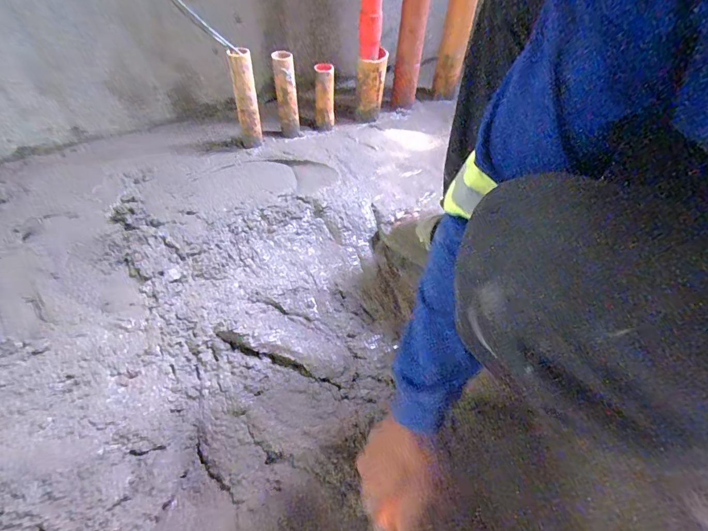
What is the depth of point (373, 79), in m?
0.88
